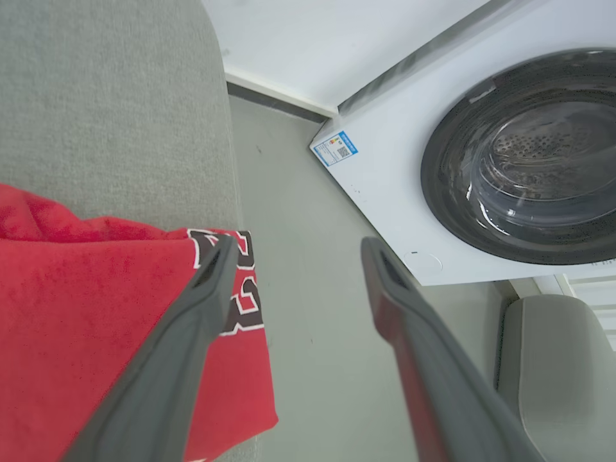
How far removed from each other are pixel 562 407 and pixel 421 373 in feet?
5.263

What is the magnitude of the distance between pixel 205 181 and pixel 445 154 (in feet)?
1.782

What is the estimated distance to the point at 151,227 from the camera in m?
0.193

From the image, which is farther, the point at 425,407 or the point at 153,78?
the point at 153,78

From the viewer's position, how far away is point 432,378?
0.066 meters

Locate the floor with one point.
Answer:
[301, 359]

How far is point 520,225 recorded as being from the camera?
68.7cm

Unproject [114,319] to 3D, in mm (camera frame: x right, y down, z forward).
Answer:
(-101, 46, 157)

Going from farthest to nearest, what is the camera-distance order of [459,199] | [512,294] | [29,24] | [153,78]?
[512,294] → [459,199] → [153,78] → [29,24]

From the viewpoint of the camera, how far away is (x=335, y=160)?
2.755ft

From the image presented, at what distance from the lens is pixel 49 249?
13.9 centimetres

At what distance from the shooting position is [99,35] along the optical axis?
210 millimetres

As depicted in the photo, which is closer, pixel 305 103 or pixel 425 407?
pixel 425 407

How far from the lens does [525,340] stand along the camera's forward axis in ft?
4.973

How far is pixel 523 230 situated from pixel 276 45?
0.650m

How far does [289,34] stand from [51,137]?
54.7 centimetres

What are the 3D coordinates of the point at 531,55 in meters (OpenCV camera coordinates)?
(0.342, -0.269, 0.477)

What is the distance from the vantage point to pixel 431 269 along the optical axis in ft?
3.184

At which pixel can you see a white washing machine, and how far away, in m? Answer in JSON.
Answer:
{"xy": [557, 154], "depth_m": 0.579}
